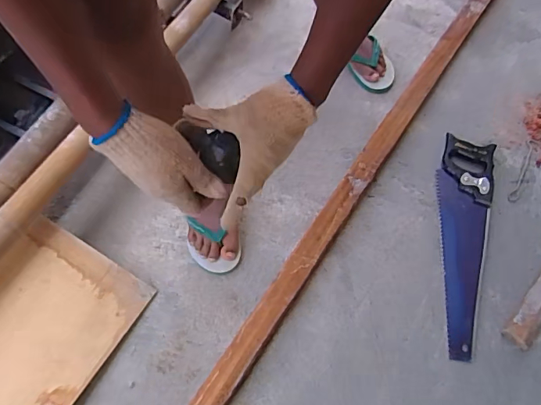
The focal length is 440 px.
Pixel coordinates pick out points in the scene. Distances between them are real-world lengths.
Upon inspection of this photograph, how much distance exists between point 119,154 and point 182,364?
52.4 centimetres

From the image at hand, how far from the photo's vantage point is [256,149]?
0.509 metres

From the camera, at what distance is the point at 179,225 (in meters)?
0.992

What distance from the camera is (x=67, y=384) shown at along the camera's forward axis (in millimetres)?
779

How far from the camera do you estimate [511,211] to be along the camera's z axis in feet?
3.347

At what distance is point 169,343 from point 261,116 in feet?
1.804

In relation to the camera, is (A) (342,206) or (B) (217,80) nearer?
(A) (342,206)

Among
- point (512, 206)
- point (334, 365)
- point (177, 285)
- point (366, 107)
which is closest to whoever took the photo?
point (334, 365)

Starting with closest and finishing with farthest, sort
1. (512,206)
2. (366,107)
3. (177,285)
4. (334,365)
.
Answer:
1. (334,365)
2. (177,285)
3. (512,206)
4. (366,107)

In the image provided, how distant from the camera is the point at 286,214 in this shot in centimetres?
101.2

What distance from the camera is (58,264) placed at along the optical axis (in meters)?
0.858

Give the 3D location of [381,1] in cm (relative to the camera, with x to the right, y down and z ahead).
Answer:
(11.5, -20.3, 46.3)

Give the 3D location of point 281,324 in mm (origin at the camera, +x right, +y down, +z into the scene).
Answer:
(24, 248, 856)

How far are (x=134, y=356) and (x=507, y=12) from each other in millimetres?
1397

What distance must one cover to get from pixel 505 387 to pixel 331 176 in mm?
586

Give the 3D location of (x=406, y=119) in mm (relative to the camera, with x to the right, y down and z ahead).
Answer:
(339, -200, 1085)

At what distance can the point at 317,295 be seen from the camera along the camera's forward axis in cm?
89.6

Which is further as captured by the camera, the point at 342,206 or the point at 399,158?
the point at 399,158

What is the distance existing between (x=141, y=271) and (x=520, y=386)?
31.62 inches

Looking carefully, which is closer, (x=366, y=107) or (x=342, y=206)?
(x=342, y=206)

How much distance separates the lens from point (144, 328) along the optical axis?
2.849 ft

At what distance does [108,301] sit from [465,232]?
2.557 feet

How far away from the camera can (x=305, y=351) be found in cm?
84.0
